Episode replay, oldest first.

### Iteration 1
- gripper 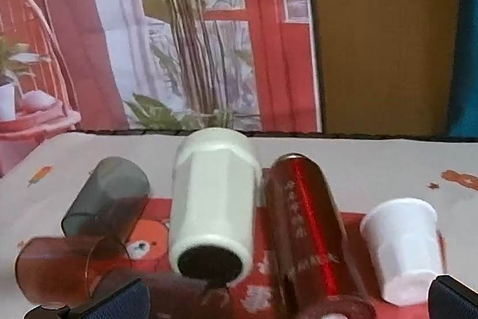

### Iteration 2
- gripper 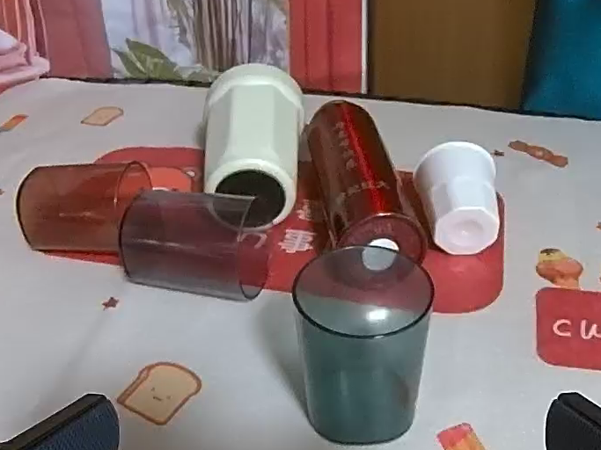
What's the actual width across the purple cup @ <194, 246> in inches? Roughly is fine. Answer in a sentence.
The breadth of the purple cup @ <194, 246> is about 3 inches.
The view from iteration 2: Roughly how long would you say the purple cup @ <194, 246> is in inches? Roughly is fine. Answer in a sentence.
The estimate for the length of the purple cup @ <194, 246> is 4 inches.
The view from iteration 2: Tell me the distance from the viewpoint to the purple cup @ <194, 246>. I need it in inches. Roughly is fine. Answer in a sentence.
The camera is separated from the purple cup @ <194, 246> by 17 inches.
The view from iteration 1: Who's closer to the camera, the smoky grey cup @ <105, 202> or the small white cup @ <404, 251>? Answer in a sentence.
Between the smoky grey cup @ <105, 202> and the small white cup @ <404, 251>, the one that comes first in depth is the small white cup.
